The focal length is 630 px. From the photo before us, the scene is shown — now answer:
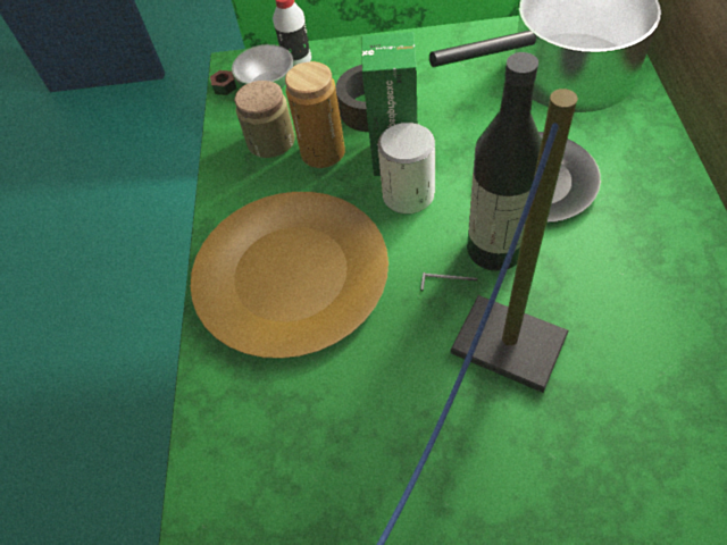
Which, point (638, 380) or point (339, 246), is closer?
point (638, 380)

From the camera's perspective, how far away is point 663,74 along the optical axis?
985 mm

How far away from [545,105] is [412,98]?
0.283 metres

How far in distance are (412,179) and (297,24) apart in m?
0.388

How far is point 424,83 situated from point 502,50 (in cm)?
17.3

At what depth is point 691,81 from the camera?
35.61 inches

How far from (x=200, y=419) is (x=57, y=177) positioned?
152.9 cm

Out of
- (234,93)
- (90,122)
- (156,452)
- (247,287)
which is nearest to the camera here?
(247,287)

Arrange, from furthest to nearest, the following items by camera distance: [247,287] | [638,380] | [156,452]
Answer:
[156,452] > [247,287] > [638,380]

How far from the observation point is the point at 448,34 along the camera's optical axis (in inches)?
43.70

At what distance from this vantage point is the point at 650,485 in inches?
26.13

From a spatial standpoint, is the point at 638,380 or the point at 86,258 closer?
the point at 638,380

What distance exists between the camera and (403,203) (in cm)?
87.2

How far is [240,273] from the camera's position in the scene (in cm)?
85.8

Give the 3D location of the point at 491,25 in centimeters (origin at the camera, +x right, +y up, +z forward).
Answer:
(22.6, 43.7, 111.3)

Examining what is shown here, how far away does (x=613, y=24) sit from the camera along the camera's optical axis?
1.030 m

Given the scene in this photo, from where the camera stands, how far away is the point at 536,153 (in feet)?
2.201

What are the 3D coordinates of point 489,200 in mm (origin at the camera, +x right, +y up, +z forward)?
(143, 82, 720)

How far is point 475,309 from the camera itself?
2.566 feet

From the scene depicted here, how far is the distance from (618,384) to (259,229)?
0.508m

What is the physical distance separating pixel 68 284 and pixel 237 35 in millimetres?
1122

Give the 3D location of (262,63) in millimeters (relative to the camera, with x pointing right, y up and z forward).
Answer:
(-173, 361, 1087)
